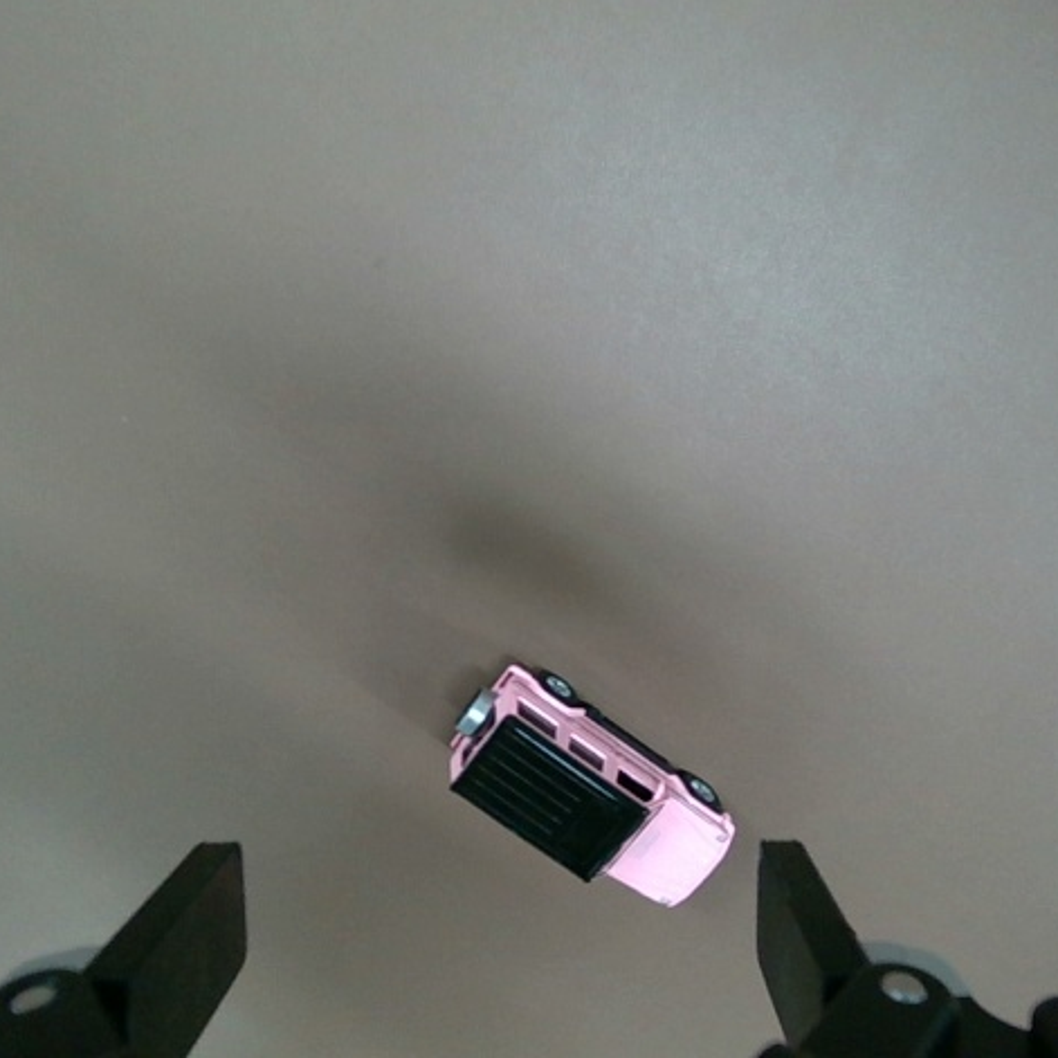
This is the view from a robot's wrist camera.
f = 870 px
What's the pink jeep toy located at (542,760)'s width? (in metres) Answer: 0.062
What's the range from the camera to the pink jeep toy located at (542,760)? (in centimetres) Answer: 33.9
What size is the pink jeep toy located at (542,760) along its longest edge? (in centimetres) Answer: 12.7
